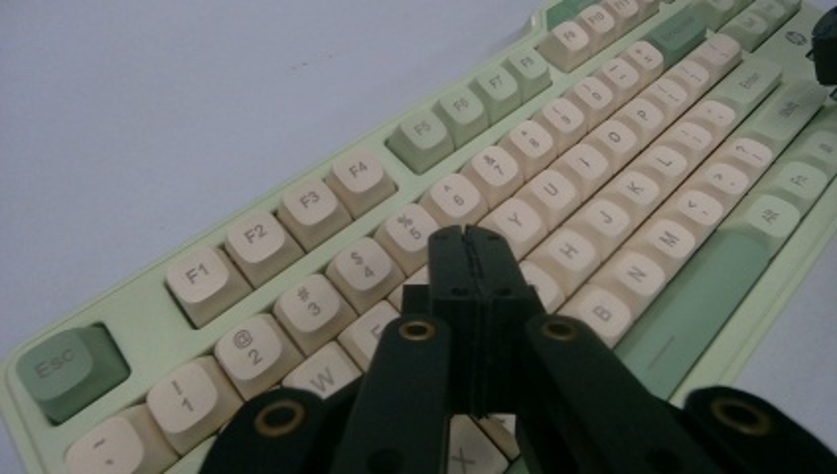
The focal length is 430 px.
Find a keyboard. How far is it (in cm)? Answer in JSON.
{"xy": [628, 143], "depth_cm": 16.0}
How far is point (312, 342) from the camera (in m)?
0.117
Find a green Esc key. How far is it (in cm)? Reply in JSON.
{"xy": [74, 366], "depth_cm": 10.6}
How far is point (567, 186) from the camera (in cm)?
14.7
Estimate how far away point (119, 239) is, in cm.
17.0
